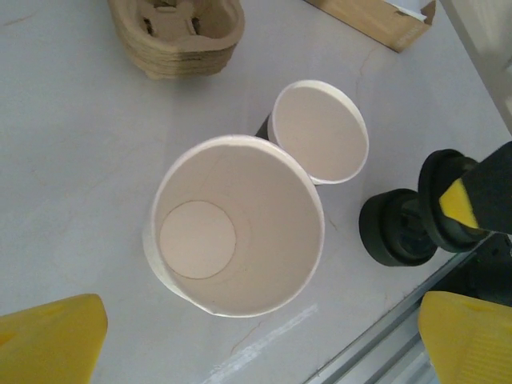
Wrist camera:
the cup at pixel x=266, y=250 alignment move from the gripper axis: Right by 0.4 centimetres, down by 5.2 centimetres
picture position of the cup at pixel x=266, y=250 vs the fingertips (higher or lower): Higher
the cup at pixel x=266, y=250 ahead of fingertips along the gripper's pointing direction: 10.0 centimetres
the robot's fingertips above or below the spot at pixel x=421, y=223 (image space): Below
